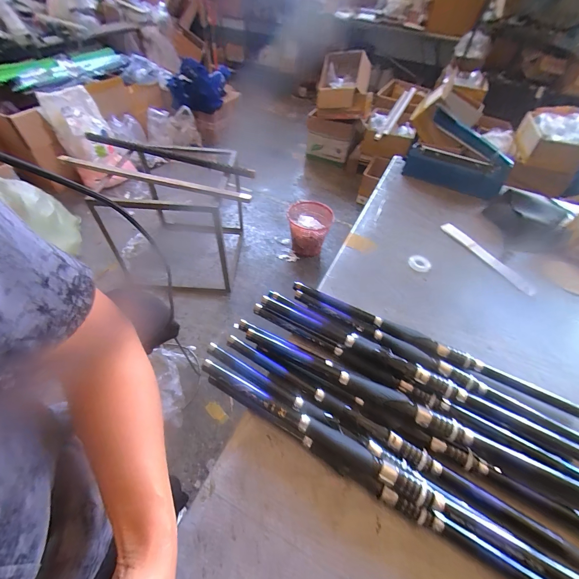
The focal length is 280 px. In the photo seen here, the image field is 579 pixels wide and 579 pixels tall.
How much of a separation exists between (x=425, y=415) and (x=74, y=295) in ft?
1.412

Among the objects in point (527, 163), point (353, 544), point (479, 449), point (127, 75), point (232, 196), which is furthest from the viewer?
point (127, 75)

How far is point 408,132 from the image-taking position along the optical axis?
6.919 feet

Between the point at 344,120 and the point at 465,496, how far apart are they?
2405 mm

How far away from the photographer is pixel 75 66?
71.37 inches

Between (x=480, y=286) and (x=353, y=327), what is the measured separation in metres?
0.348

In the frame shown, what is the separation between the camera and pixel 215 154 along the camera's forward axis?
1.468m

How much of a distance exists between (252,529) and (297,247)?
1.527 metres

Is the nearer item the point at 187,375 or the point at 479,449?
the point at 479,449

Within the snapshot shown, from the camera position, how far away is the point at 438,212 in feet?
2.605

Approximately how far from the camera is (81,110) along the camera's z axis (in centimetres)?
173.0

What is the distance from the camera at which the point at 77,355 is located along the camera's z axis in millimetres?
250

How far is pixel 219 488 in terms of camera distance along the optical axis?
0.363 metres

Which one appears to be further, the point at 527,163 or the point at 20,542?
the point at 527,163

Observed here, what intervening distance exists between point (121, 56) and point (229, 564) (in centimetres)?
281.1

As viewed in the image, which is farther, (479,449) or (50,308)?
(479,449)

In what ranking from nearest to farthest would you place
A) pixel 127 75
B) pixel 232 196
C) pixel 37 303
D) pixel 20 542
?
pixel 37 303 → pixel 20 542 → pixel 232 196 → pixel 127 75

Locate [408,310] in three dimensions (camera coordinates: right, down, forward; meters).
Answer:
(0.245, 0.042, 0.575)

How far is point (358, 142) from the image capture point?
2.246 meters

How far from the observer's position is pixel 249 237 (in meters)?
1.826

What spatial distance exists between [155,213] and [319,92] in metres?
1.499

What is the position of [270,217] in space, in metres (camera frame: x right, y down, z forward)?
(-0.134, -0.504, 1.970)

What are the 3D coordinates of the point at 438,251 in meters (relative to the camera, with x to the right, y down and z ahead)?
(0.371, -0.095, 0.695)
